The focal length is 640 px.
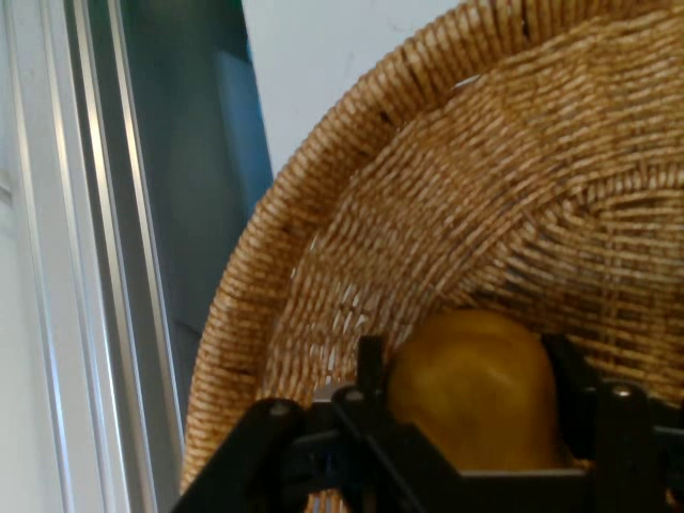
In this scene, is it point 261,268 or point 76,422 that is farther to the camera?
point 76,422

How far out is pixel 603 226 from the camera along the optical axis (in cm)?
20.2

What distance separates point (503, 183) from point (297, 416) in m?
0.107

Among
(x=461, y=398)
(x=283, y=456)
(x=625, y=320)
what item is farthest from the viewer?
(x=625, y=320)

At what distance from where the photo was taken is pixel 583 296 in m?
0.206

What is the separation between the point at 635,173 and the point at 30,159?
331mm

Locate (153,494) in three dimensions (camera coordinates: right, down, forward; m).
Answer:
(-0.100, 0.126, 0.343)

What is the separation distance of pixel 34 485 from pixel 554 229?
0.323 meters

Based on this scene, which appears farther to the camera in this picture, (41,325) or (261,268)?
(41,325)

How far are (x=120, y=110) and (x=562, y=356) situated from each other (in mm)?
313

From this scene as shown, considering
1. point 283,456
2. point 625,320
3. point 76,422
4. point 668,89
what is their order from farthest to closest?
point 76,422 → point 625,320 → point 668,89 → point 283,456

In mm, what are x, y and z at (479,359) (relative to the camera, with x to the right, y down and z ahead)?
(33, 25, 156)

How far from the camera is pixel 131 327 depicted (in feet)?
1.174

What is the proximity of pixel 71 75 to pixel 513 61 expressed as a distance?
0.957 ft

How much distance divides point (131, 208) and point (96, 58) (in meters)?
0.091

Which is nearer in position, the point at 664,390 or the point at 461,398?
the point at 461,398

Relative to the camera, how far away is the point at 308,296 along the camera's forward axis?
0.664 feet

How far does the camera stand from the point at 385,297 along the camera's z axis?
217 millimetres

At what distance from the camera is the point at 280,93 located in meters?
0.297

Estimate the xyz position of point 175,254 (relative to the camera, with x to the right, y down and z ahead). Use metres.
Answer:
(-0.107, -0.001, 0.415)

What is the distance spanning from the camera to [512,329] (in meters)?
0.168

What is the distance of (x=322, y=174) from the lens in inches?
6.92

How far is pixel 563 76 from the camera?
0.174m
